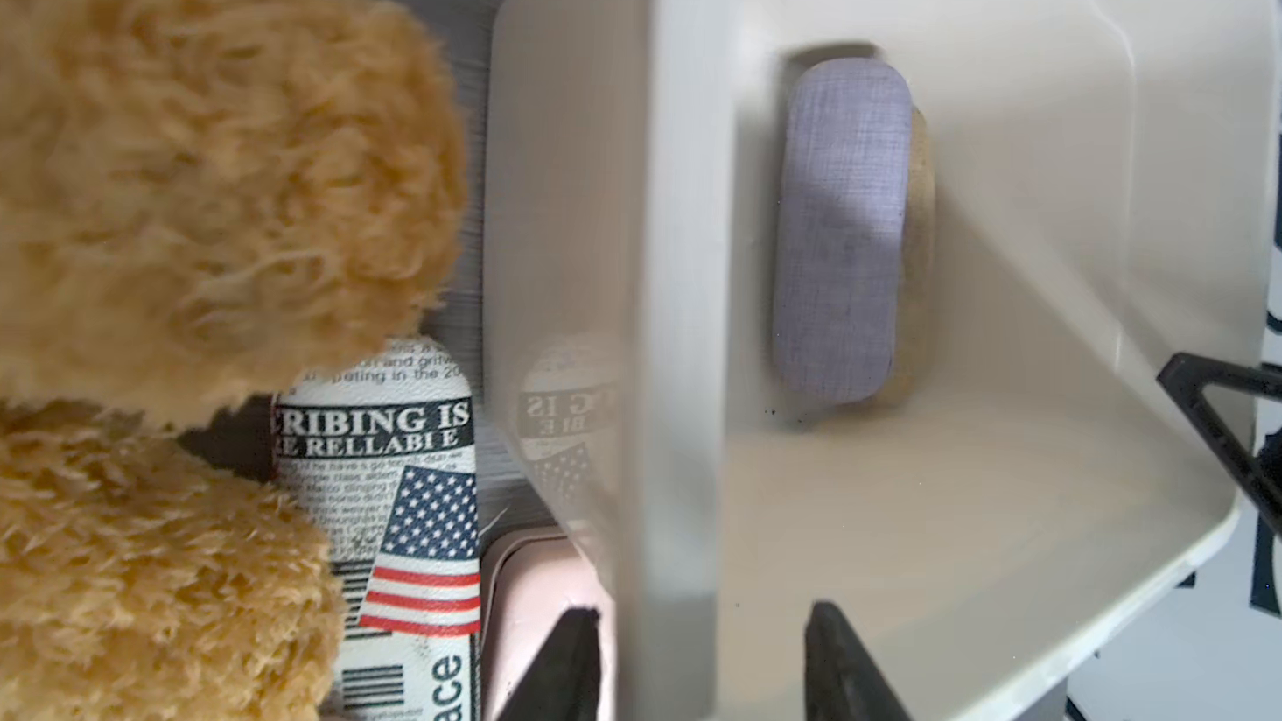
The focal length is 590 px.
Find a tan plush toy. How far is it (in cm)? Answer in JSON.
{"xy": [151, 135], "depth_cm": 6.8}
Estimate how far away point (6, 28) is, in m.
0.065
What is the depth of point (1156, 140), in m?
0.281
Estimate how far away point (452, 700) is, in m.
0.201
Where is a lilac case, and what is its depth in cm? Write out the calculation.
Location: (851, 101)
Endpoints: (778, 224), (901, 234)
Size in the image = sqrt((901 - 778)^2 + (234 - 224)^2) = 123 px
True size: about 5.8 cm
Depth = focal length * true size / size in the image = 590 * 5.8 / 123 = 27.8 cm
